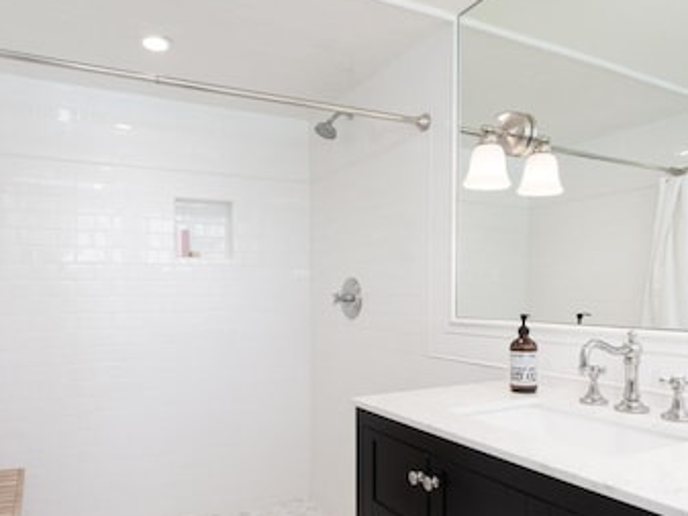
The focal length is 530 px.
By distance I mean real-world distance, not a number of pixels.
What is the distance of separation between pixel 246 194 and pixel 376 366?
1.29 meters

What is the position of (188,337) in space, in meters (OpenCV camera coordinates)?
(-0.88, 0.46, 2.95)

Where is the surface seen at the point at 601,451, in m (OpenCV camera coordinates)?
(0.66, 0.50, 1.31)

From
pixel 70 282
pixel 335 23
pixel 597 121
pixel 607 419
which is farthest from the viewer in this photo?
pixel 70 282

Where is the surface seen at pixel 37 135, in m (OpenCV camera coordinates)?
(-1.50, -0.58, 2.69)

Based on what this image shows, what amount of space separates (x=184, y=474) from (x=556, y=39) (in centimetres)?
270

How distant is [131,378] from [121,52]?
1.59 m

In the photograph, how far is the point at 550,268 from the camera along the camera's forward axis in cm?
186

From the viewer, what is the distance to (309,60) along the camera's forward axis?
2.60 metres

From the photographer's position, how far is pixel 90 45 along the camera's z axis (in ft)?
8.03

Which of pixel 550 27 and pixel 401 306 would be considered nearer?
pixel 550 27

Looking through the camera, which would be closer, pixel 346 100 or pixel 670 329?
pixel 670 329

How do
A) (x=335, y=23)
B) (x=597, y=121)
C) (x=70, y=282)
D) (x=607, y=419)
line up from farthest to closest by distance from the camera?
(x=70, y=282)
(x=335, y=23)
(x=597, y=121)
(x=607, y=419)

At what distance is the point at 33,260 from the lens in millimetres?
2628

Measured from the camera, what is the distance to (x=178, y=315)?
2.93m

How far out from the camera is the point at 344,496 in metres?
2.77

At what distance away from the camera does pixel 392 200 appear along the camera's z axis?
2.54 m

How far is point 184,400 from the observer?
2907 millimetres

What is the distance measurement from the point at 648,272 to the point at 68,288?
255 cm

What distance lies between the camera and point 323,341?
3.09 meters

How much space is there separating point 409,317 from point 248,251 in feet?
3.88

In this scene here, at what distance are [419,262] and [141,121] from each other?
169 cm

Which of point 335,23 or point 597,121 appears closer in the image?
point 597,121
